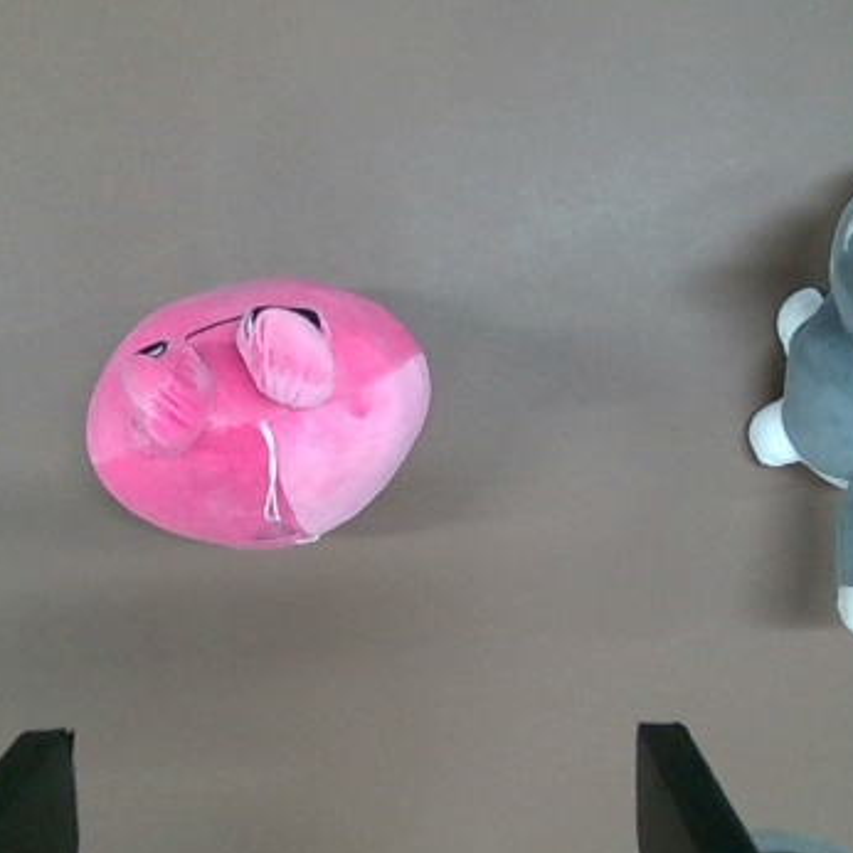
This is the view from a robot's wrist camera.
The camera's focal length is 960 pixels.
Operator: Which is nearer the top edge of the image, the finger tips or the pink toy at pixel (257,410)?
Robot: The pink toy at pixel (257,410)
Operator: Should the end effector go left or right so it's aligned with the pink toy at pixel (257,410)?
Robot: Left
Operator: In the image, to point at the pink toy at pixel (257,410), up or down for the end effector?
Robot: Up
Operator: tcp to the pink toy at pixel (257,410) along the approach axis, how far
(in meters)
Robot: 0.288 m
